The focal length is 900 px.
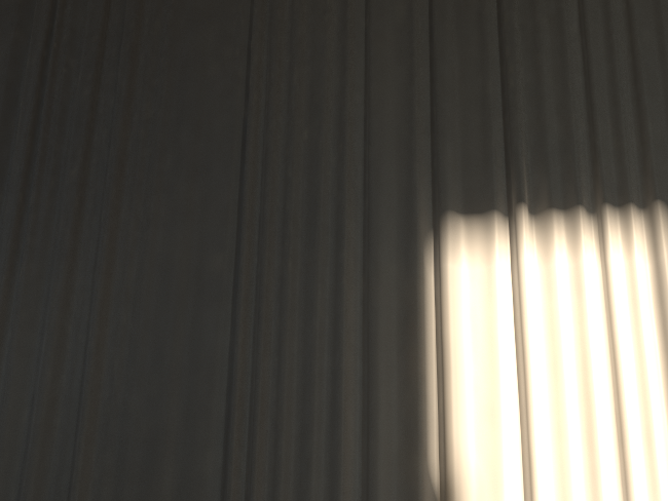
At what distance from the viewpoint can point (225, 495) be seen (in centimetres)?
639

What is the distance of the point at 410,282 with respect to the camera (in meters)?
6.80

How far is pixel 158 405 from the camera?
22.1 feet

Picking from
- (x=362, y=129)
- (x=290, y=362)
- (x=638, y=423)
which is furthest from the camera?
(x=362, y=129)

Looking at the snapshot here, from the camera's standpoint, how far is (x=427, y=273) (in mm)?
6859

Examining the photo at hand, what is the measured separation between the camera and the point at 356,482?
6317 mm

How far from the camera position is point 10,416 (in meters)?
6.90

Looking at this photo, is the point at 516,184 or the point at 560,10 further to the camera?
the point at 560,10

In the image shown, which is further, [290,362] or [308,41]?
[308,41]

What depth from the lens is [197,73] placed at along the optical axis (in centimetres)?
793

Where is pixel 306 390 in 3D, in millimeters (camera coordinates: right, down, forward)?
(-201, 1030, 6593)

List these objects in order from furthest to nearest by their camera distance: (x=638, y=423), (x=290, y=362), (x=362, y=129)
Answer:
(x=362, y=129), (x=290, y=362), (x=638, y=423)

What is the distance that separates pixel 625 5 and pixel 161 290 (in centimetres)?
441

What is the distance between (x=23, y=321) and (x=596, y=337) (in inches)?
173

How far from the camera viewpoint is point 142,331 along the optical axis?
702 centimetres

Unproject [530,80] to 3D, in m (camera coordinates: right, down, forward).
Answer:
(1.60, -1.37, 7.41)

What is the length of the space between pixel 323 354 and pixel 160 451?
4.51 feet

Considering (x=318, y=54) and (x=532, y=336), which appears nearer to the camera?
(x=532, y=336)

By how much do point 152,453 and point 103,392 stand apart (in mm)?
657

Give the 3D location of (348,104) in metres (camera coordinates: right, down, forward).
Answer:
(0.13, -1.17, 7.52)

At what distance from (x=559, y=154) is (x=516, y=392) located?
1.95 meters

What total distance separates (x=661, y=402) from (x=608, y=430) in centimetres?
42

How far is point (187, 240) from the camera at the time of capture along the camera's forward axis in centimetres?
729
